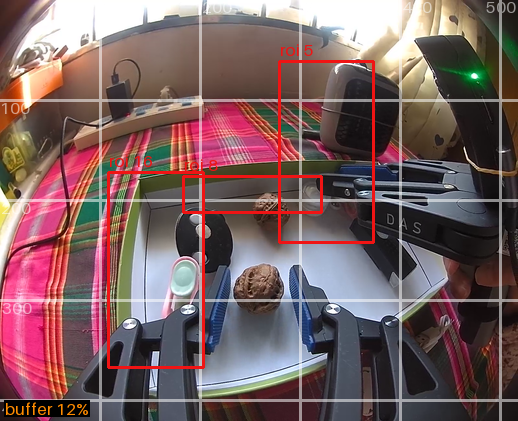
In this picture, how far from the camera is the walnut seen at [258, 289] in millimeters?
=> 98 mm
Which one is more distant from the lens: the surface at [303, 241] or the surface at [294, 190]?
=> the surface at [294, 190]
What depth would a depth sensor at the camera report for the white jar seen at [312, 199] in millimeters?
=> 160 mm
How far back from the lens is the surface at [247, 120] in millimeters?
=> 305 mm
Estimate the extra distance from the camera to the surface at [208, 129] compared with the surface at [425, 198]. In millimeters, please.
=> 197 mm
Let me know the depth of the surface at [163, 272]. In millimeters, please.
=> 124 mm
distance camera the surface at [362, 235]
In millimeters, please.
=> 144 mm
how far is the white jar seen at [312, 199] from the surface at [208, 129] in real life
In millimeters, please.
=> 198 mm
